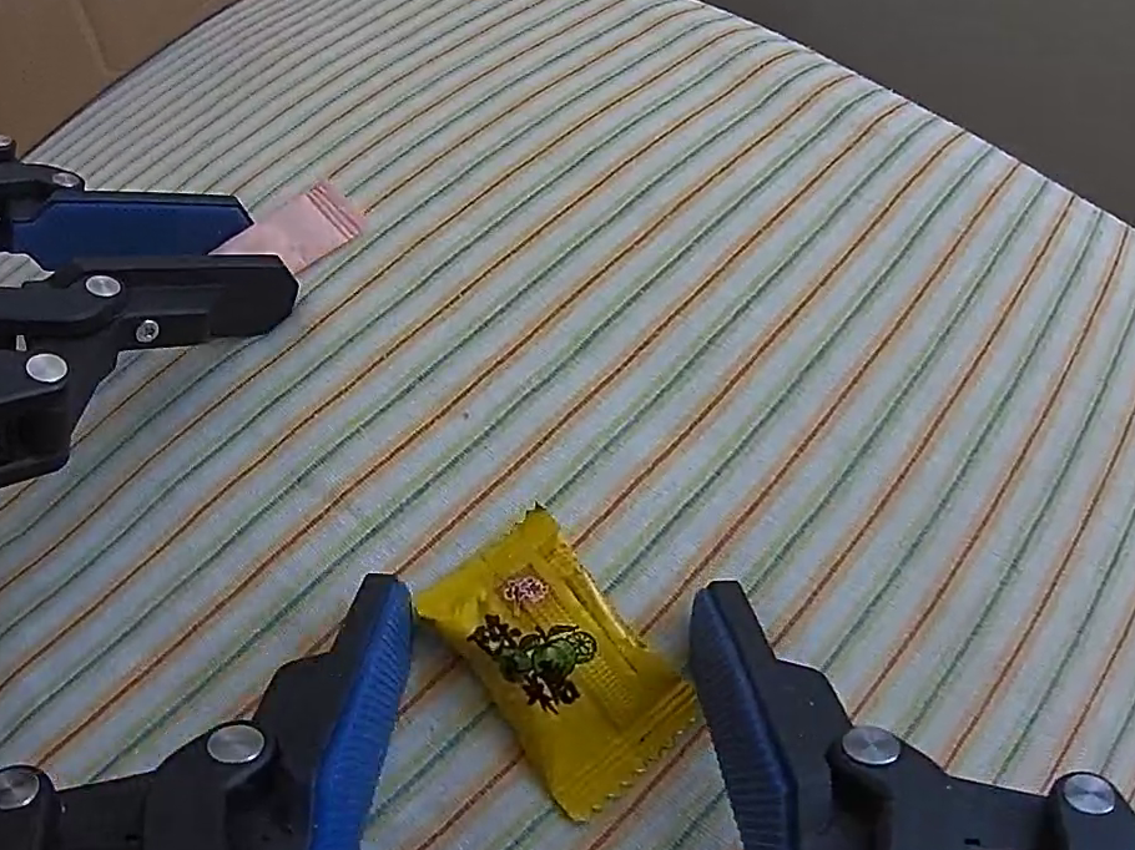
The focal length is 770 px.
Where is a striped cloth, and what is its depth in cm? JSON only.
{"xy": [679, 283], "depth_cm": 16.4}
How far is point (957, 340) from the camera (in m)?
0.151
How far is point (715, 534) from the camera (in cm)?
13.3
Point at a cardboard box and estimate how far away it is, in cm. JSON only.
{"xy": [21, 59], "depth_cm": 19.1}
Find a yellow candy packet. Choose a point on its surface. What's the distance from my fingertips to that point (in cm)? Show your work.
Where the fingertips would meet: pixel (549, 618), depth: about 12.9 cm
Yellow candy packet: pixel (589, 699), depth: about 11.3 cm
Forward = object depth - fingertip depth = 11.3 - 12.9 = -1.6 cm
Right of the fingertips: about 0.6 cm
Down from the fingertips: about 0.9 cm
Straight-line distance = sqrt(forward^2 + right^2 + down^2) = sqrt((-1.6)^2 + 0.6^2 + 0.9^2) = 1.9 cm
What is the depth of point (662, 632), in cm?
12.4
